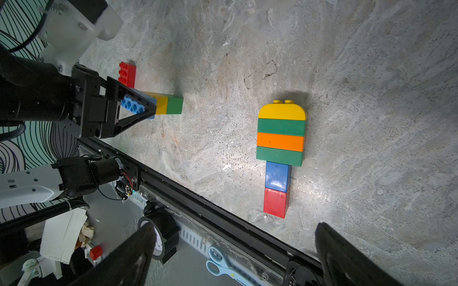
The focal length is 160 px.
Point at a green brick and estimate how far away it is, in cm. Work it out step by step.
Location: (287, 157)
Opposite edges: (256, 153), (302, 159)
Size in the image = sqrt((302 - 256)^2 + (159 - 153)^2) = 46 px
Actual size: about 6.2 cm
Distance from the camera = focal length * actual size / size in the image = 160 * 6.2 / 46 = 21.6 cm
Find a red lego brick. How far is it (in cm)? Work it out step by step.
Location: (275, 199)
Opposite edges: (275, 215), (277, 190)
Size in the image = sqrt((277 - 275)^2 + (215 - 190)^2) = 25 px
Actual size: about 3.6 cm
Distance from the camera = focal length * actual size / size in the image = 160 * 3.6 / 25 = 23.0 cm
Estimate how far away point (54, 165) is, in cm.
35.7
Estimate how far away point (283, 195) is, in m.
0.231
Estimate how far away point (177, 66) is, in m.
0.336
